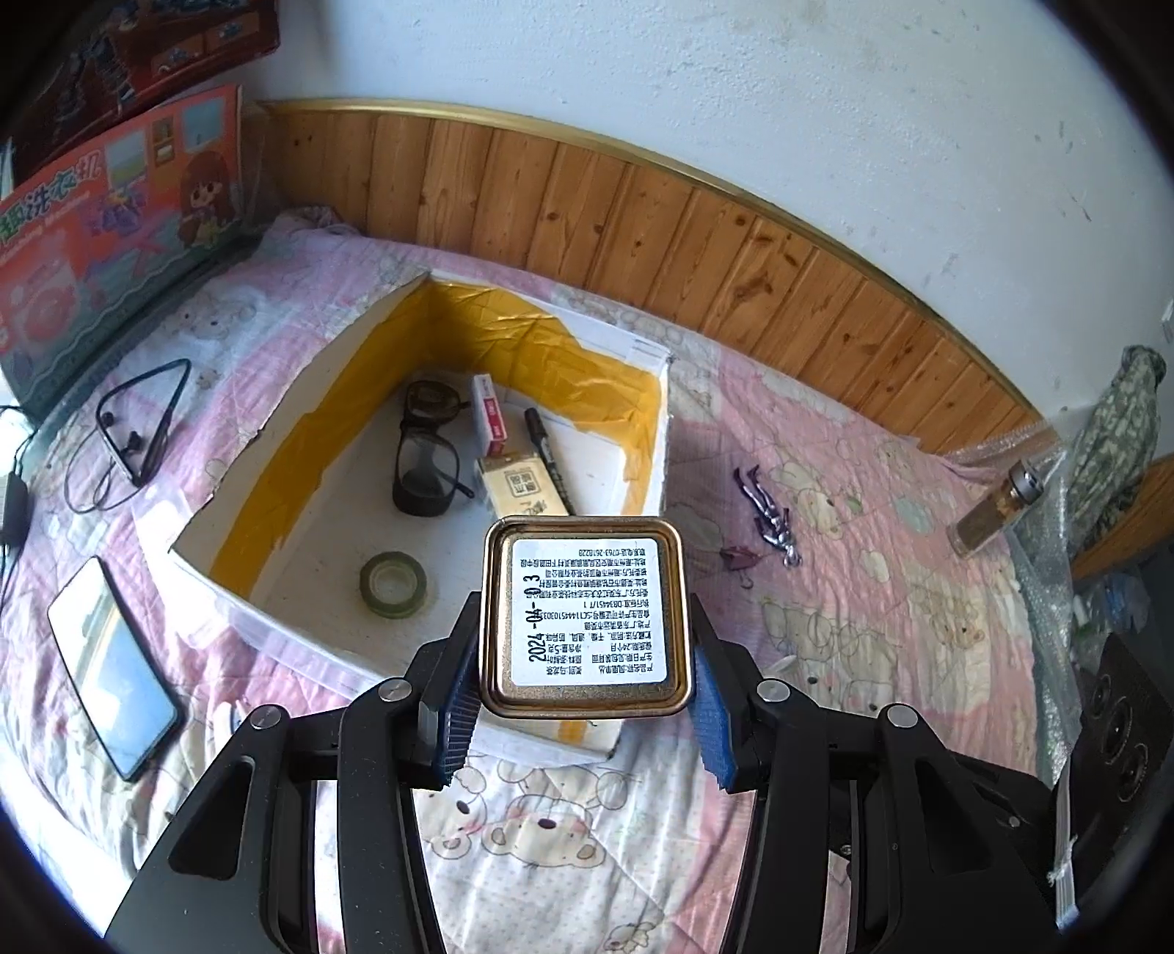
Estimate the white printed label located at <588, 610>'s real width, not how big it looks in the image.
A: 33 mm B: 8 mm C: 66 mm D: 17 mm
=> A: 33 mm
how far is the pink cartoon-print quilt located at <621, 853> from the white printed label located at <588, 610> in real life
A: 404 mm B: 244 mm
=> B: 244 mm
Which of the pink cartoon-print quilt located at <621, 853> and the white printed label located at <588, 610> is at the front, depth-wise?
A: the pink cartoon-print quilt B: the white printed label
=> B: the white printed label
